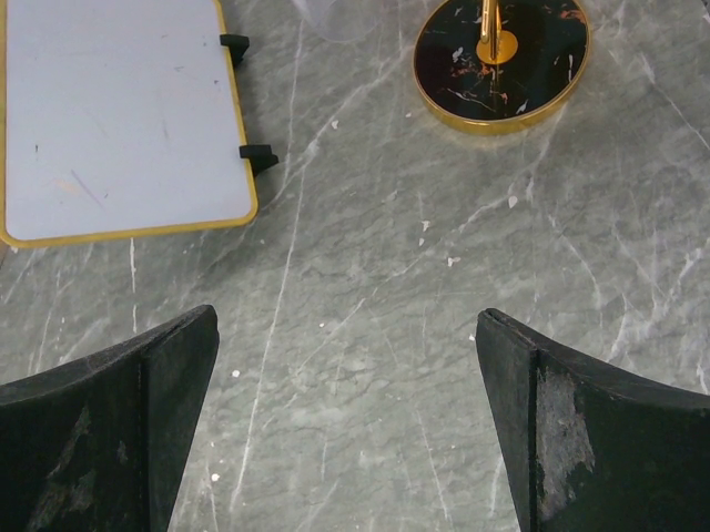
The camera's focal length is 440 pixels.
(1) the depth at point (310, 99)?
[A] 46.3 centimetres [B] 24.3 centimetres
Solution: A
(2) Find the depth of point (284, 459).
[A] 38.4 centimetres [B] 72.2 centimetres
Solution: A
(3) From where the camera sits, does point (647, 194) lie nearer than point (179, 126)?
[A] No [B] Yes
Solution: B
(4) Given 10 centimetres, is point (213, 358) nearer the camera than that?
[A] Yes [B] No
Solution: B
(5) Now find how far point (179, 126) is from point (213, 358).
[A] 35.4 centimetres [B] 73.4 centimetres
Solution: A
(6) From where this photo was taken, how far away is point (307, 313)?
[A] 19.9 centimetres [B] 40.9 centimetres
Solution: B
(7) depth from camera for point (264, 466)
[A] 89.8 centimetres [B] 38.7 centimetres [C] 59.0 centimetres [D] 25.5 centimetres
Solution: B
